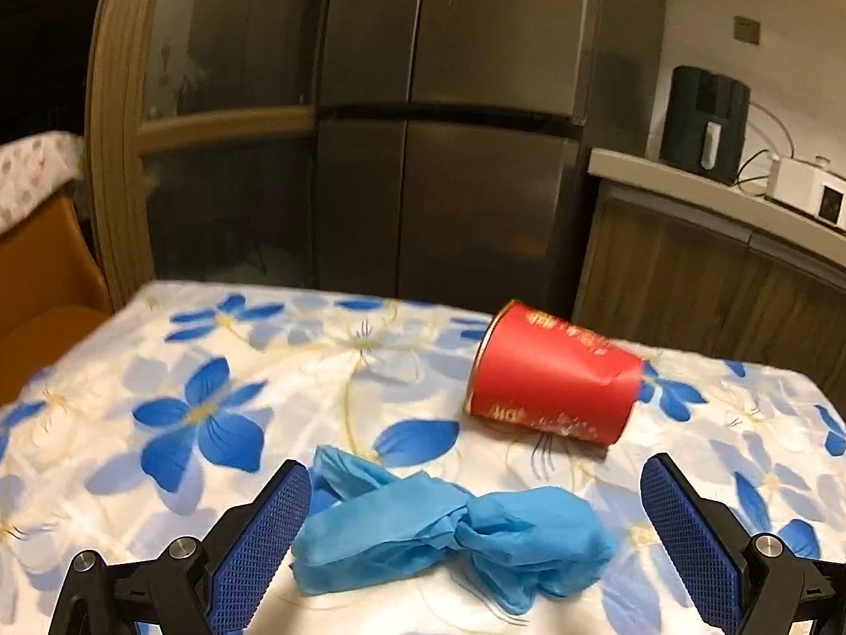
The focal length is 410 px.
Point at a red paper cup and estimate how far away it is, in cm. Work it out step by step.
Location: (541, 372)
Edge pixels: (477, 351), (630, 412)
Size in pixels = sqrt((630 - 477)**2 + (412 - 351)**2) = 165 px
Actual size ~ 8.3 cm
Depth = focal length * actual size / size in pixels = 410 * 8.3 / 165 = 20.6 cm
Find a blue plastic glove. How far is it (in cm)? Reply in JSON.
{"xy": [531, 542], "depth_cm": 11.9}
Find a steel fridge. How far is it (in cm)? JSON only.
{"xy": [486, 54], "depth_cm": 60.3}
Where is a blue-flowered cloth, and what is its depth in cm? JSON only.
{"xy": [165, 420], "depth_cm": 18.4}
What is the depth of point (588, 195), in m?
0.758
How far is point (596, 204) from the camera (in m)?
0.753
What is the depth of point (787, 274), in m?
0.584
